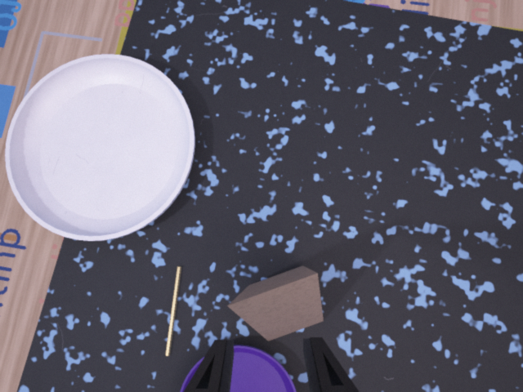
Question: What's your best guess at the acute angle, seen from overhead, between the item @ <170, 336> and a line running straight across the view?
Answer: Approximately 84°

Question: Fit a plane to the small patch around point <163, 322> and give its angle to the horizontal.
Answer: Approximately 0°

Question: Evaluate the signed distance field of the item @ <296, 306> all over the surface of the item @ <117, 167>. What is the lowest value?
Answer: Approximately 77 millimeters

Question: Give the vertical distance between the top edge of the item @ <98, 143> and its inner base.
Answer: Approximately 15 millimeters

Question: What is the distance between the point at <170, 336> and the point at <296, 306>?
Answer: Approximately 109 millimeters

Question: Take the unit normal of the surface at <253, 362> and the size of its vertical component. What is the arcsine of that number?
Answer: Approximately 90°

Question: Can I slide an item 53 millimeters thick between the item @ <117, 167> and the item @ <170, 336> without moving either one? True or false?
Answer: False

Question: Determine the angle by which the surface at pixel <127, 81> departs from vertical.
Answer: Approximately 67°

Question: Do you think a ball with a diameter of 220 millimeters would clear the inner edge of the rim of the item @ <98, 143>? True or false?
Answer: False

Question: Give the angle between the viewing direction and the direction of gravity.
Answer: Approximately 9°

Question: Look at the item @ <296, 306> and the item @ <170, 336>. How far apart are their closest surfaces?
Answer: Approximately 49 millimeters

